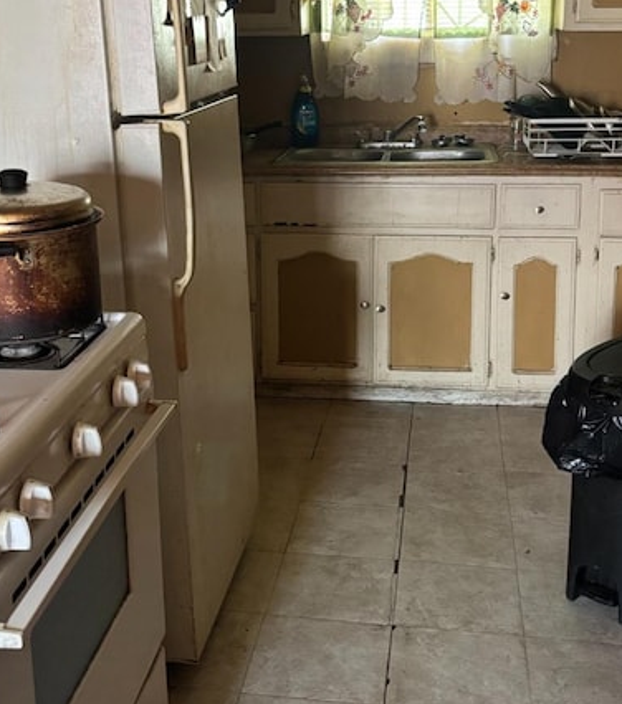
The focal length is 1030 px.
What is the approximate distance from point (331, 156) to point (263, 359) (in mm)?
818

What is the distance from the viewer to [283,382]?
3918mm

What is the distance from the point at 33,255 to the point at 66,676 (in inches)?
23.9

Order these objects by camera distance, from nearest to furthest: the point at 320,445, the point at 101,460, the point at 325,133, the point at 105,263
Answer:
the point at 101,460 → the point at 105,263 → the point at 320,445 → the point at 325,133

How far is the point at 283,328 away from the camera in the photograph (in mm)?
3852

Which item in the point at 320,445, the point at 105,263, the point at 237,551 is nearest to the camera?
the point at 105,263

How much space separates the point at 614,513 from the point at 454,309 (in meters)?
1.44

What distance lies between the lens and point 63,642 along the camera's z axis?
140 centimetres

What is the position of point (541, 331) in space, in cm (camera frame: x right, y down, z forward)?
(82, -7, 370)

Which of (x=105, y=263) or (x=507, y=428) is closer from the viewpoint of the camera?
(x=105, y=263)

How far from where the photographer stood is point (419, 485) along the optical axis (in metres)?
3.22

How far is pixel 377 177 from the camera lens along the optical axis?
361cm

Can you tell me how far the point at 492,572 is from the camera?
2.72 meters

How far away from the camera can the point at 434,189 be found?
3608mm

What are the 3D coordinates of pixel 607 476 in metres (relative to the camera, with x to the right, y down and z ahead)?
(0.65, 0.27, 2.29)

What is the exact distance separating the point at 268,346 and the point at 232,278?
1.37m

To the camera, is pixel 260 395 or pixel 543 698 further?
pixel 260 395

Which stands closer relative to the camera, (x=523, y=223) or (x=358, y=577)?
(x=358, y=577)

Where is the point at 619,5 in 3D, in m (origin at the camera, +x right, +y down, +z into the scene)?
(1.08, -1.21, 3.61)

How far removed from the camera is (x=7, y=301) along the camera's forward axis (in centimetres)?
156

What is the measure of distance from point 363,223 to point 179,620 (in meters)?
1.84

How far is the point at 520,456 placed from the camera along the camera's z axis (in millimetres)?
3406

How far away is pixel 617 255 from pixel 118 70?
2.20 m
